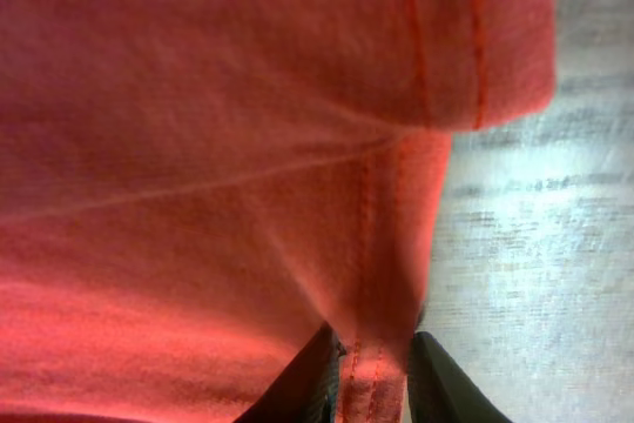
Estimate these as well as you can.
In this picture, the red garment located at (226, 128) is left of the gripper or right? -> left
I'm the arm. In my wrist camera, how far is the red garment above or below where I'm pointing? -> up 2.3 inches
